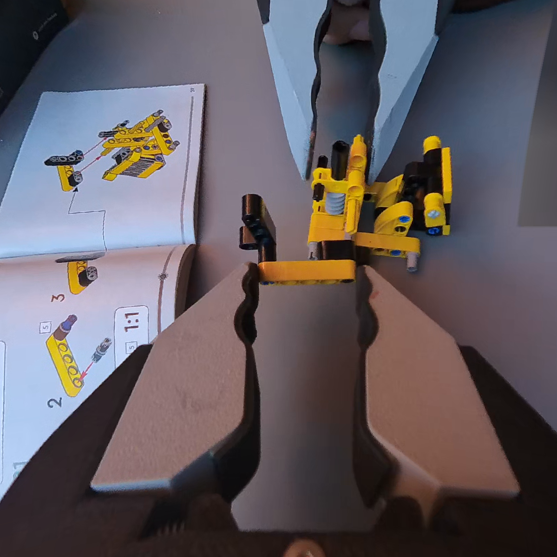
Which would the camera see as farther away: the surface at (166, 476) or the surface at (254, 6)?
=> surface at (254, 6)
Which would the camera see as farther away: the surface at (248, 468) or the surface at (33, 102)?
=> surface at (33, 102)
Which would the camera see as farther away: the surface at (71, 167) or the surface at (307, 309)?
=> surface at (71, 167)
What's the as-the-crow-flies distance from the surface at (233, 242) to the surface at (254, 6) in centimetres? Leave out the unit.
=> 19.9
